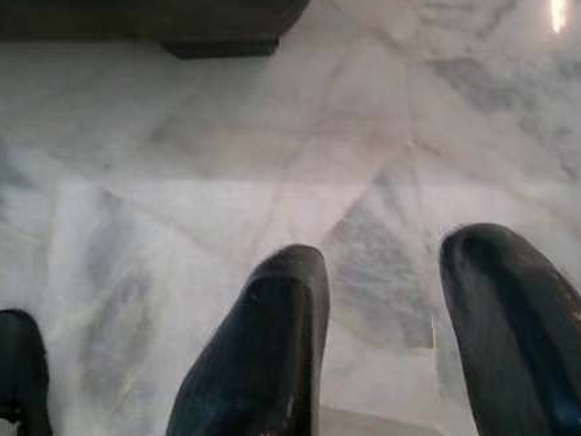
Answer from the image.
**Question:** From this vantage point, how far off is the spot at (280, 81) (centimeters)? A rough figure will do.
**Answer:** 68 cm

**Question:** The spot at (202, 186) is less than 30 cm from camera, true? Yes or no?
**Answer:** no

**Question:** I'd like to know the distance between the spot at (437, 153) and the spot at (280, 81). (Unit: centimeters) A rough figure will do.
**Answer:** 22 cm

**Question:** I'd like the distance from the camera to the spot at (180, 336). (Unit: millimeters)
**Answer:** 637 mm

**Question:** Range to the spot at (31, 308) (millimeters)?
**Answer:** 636 mm

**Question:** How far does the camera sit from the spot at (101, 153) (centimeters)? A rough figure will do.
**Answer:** 66 cm

